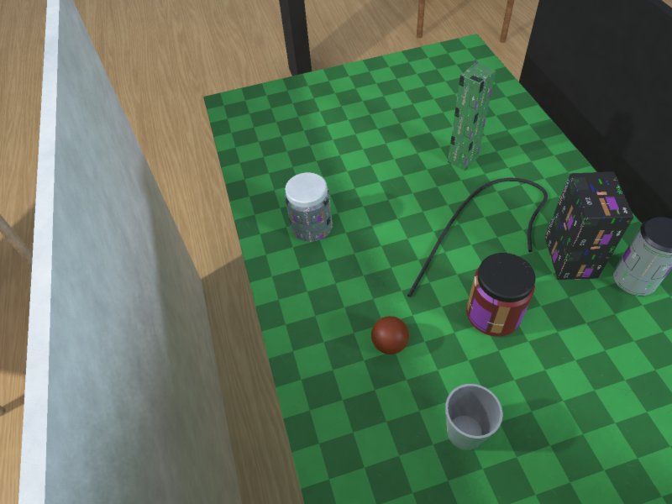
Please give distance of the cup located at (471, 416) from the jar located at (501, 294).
approx. 0.173 meters
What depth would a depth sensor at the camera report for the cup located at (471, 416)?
approx. 0.742 meters
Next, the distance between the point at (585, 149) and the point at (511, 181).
approx. 0.404 meters
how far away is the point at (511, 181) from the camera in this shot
approx. 1.011 meters
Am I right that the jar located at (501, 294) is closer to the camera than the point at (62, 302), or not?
no
